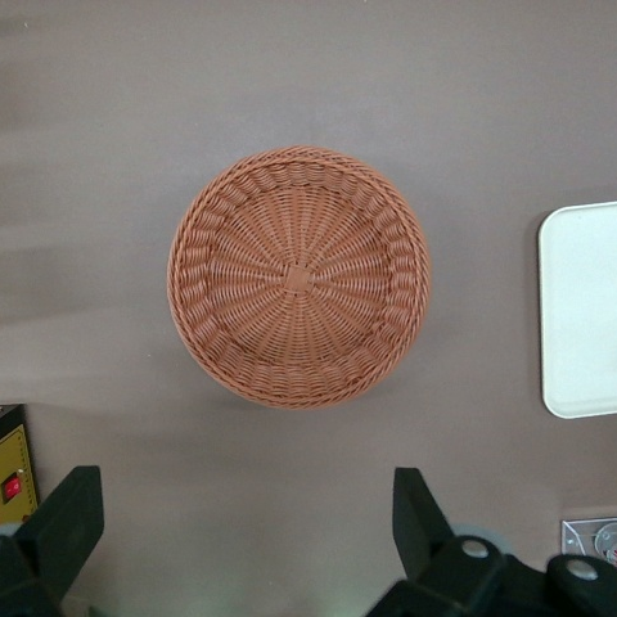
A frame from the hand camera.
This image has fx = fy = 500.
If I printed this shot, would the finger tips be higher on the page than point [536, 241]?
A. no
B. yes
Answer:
A.
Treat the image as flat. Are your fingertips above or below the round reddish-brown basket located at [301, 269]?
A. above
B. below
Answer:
B.
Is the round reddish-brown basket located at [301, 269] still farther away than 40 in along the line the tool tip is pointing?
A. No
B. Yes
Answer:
A.
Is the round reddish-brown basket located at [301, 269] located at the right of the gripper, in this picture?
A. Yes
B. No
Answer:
A.
